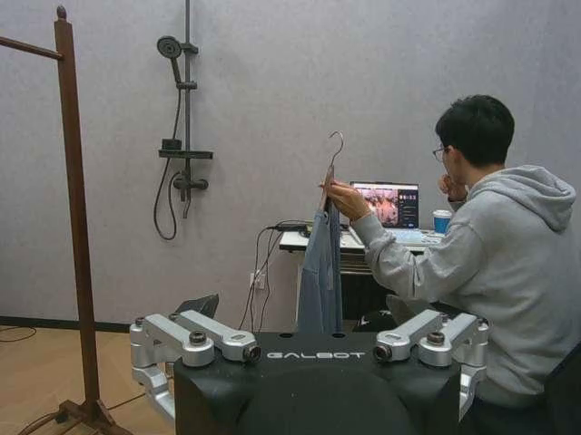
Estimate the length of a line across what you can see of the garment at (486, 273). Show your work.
Physical size ≈ 52.1 cm
Edges: (462, 204), (530, 401)
Apparent size = √((530 - 462)² + (401 - 204)²) = 208 px
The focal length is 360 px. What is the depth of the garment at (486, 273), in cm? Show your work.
Depth = focal length · physical size / apparent size = 360 · 52.1 / 208 = 90.2 cm
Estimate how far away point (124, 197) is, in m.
2.044
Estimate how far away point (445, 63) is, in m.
1.803
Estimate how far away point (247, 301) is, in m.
2.088
